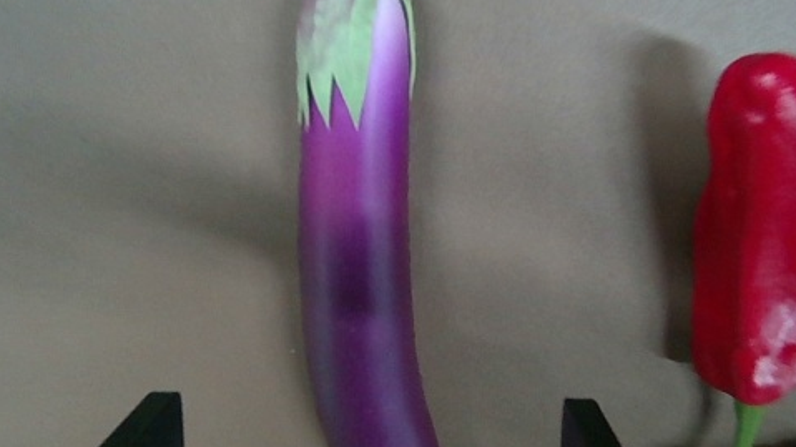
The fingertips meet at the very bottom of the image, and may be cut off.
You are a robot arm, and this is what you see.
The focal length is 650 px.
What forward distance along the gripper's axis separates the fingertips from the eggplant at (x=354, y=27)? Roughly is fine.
4 cm
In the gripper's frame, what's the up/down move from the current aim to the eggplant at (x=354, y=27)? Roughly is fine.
11 cm up
